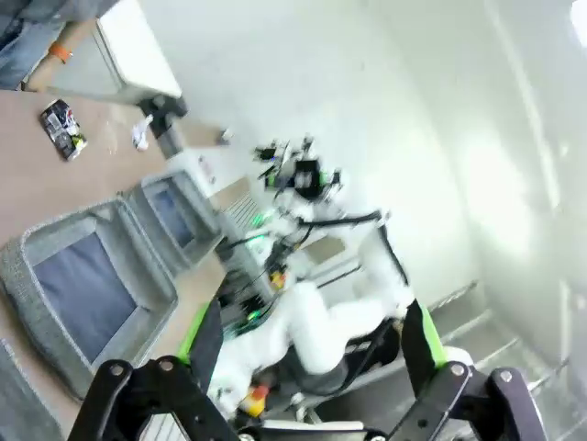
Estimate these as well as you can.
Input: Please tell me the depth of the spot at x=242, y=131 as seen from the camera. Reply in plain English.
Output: Judging by eye, the spot at x=242, y=131 is 3.50 m from the camera.
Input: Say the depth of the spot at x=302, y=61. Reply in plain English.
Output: From the viewpoint of this photo, the spot at x=302, y=61 is 3.27 m away.
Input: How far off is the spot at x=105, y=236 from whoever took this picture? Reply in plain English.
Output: Judging by eye, the spot at x=105, y=236 is 0.53 m from the camera.
